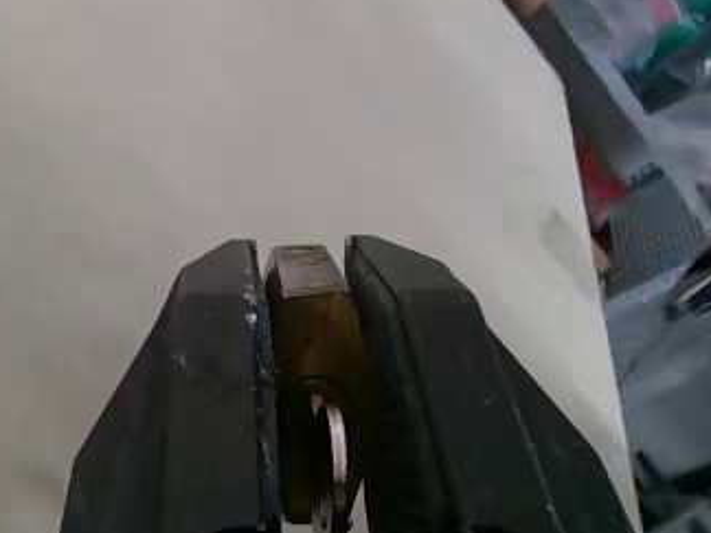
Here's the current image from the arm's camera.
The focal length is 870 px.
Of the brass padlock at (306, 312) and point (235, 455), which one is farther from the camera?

That would be the brass padlock at (306, 312).

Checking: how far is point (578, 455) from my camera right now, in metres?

It's about 0.072 m away.

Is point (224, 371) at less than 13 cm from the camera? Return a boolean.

true

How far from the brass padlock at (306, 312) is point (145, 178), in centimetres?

Roughly 10.9 cm.

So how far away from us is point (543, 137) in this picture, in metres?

0.506 m, roughly.

